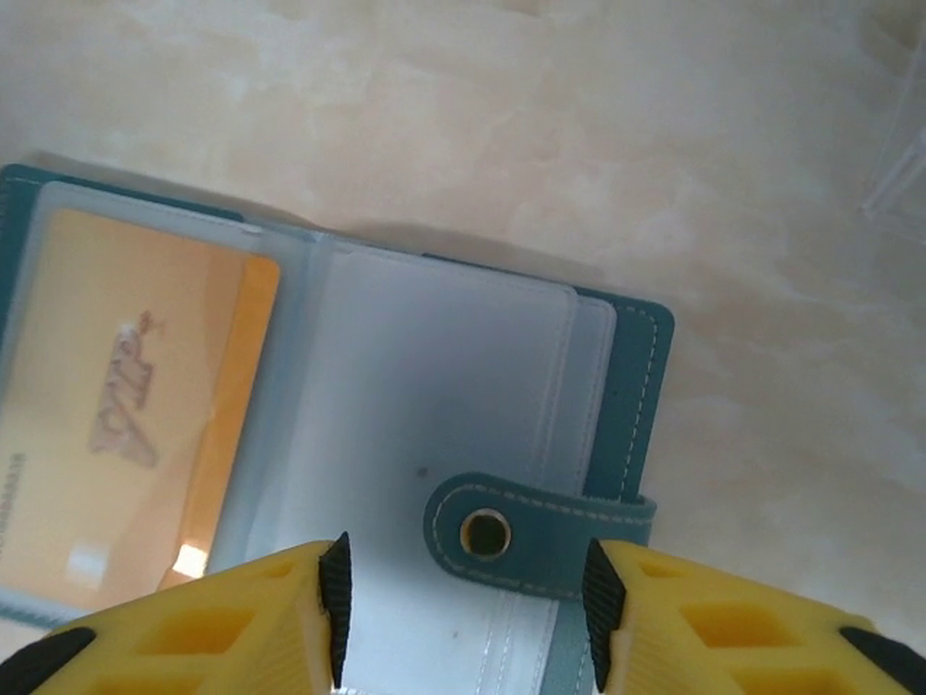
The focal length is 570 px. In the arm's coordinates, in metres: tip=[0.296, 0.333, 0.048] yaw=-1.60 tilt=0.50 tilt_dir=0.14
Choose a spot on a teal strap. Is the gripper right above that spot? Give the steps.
Teal strap: at (538, 532)
Where the gripper would land: (476, 532)
Error right in the image ≈ 0.013 m
Error up in the image ≈ -0.001 m
Image right, in the arm's axes = (cos(yaw), sin(yaw)) = (cos(-1.60), sin(-1.60)) = (-0.029, -1.000)
Image up, in the arm's axes = (-sin(yaw), cos(yaw)) = (1.000, -0.029)
Move = error right × image right + error up × image up = 0.013 × (-0.029, -1.000) + (-0.001) × (1.000, -0.029) = (-0.001, -0.013) m
Goal = tip + move = (0.296, 0.333) + (-0.001, -0.013) = (0.295, 0.320) m
Length of the move = √((-0.001)² + (-0.013)²) = 0.013 m
Lined up (within 0.02 m)? 0.013 < 0.02, so yes
